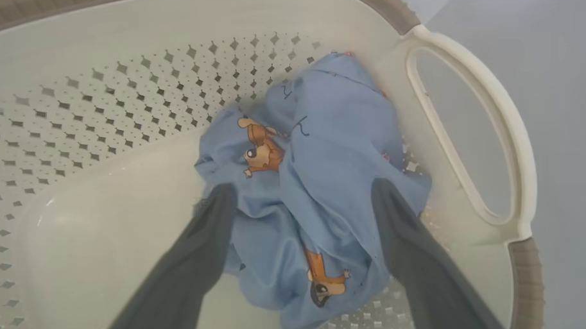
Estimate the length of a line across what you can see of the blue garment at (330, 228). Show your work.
Actual size ~ 13.9 cm
Endpoints: (263, 104), (369, 299)
Size in the image = sqrt((369 - 263)**2 + (299 - 104)**2) = 222 px
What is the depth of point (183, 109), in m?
0.21
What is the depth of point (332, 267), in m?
0.17
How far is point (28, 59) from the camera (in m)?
0.13
